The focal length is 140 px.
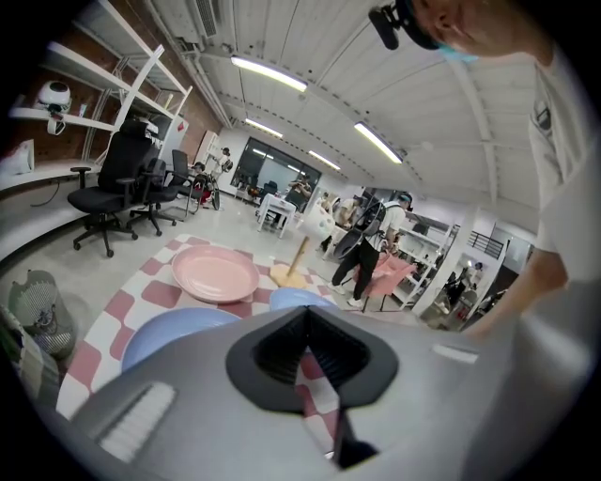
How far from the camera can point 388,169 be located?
336.9 centimetres

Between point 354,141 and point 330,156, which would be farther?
point 330,156

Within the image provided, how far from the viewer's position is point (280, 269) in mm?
557

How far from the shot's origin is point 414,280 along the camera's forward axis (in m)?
2.202

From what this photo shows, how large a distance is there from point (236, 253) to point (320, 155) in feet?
15.384

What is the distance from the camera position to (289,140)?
4184 mm

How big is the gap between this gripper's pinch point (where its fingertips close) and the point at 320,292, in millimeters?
463

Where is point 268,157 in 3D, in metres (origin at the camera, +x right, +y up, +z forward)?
(-1.172, 2.752, 4.337)

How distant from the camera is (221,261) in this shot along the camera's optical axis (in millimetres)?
436

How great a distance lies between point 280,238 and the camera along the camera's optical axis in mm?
3105

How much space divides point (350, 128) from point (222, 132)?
13.944ft

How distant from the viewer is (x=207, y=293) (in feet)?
0.976

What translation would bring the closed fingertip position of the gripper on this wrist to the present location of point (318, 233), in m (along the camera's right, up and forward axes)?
(0.037, 0.067, 0.281)

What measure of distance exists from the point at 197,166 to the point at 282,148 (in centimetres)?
287.2

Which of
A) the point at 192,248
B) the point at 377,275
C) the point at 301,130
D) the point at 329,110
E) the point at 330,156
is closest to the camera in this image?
the point at 192,248

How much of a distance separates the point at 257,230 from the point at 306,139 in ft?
9.776

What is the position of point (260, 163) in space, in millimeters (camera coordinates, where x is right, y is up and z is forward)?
(-1437, 2546, 4392)

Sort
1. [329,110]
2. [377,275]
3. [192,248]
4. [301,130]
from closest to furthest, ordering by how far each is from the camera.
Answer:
[192,248] → [377,275] → [329,110] → [301,130]

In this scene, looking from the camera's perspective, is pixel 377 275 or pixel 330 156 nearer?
pixel 377 275

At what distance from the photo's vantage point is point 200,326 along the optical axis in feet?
0.686

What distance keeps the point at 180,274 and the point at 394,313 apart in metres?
2.781

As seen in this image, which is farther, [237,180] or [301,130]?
[237,180]

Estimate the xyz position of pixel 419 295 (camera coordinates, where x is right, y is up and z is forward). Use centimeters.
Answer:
(249.8, -122.6, 240.1)

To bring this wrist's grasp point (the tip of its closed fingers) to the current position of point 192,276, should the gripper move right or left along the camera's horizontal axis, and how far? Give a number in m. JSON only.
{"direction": "left", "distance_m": 0.304}

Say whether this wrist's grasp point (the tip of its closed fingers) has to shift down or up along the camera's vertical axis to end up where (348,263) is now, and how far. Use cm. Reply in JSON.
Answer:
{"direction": "down", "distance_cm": 28.2}

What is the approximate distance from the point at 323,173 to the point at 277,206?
271.4 centimetres

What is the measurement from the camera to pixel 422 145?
5.301 feet
